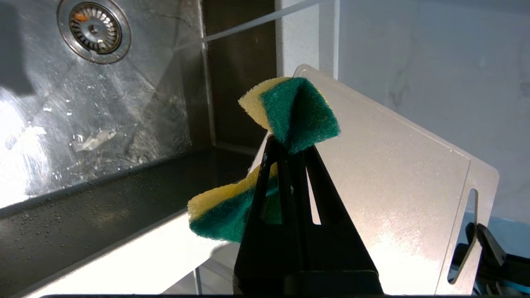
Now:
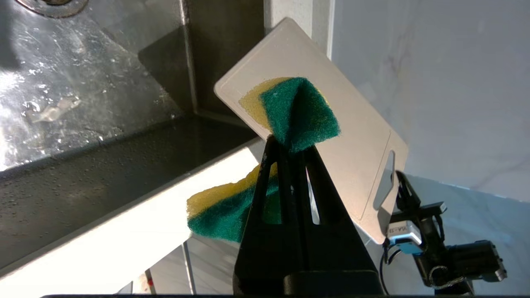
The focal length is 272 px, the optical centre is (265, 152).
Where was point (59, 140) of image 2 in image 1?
[95, 167]
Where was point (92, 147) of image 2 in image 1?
[122, 174]
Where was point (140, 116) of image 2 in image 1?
[165, 147]
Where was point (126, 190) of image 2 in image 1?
[156, 210]
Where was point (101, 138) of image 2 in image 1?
[130, 166]
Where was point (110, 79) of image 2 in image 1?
[142, 114]
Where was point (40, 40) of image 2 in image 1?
[89, 82]
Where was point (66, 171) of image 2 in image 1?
[101, 194]
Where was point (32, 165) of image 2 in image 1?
[72, 189]
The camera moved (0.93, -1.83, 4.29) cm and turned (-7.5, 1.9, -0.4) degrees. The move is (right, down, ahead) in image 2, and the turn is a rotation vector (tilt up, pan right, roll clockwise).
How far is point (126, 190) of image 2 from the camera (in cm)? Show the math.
Same point in image 1: (156, 210)
Lens distortion: small
With the camera's turn undone = (156, 210) rotated by (7.5, -1.9, 0.4) degrees = (147, 173)
Disparity in x = 147 − 126 = 21 px
Pixels from centre = 147 − 265 = -118 px
Depth = (focal length × move right − pixels from centre × move ahead) ÷ disparity = (272 × 0.93 − (-118) × 4.29) ÷ 21 = (252.96 − (-506.22)) ÷ 21 = 759.18 ÷ 21 = 36.2 cm
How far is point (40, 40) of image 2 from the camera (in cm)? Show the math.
Same point in image 1: (89, 82)
Lens distortion: small
With the camera's turn undone = (89, 82) rotated by (7.5, -1.9, 0.4) degrees = (68, 39)
Disparity in x = 68 − 40 = 28 px
Pixels from centre = 68 − 265 = -197 px
Depth = (focal length × move right − pixels from centre × move ahead) ÷ disparity = (272 × 0.93 − (-197) × 4.29) ÷ 28 = (252.96 − (-845.13)) ÷ 28 = 1098.09 ÷ 28 = 39.2 cm
